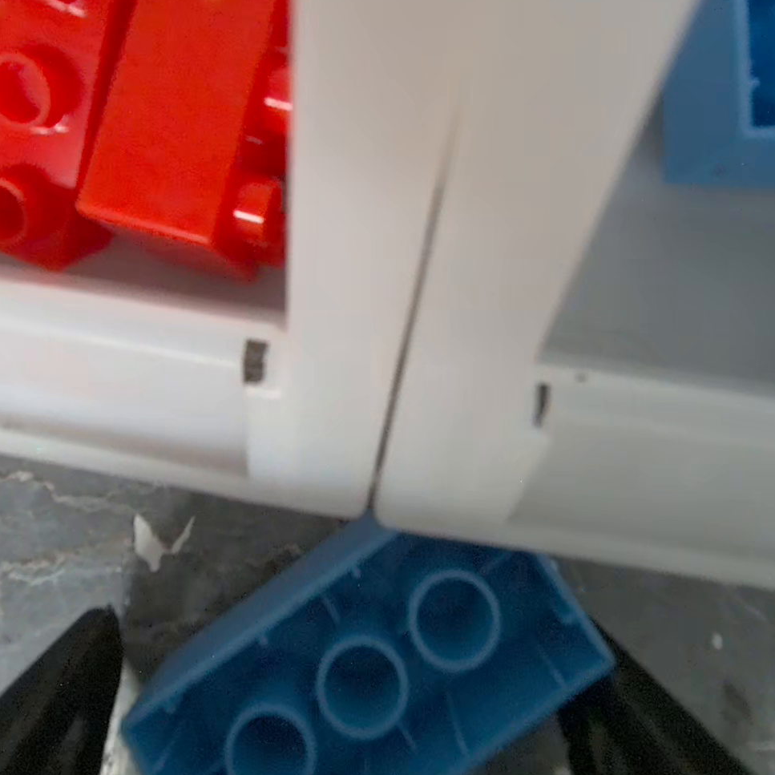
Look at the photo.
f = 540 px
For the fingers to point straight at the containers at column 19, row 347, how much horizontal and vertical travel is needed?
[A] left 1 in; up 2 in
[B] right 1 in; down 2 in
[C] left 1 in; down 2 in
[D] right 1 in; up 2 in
[A] left 1 in; up 2 in

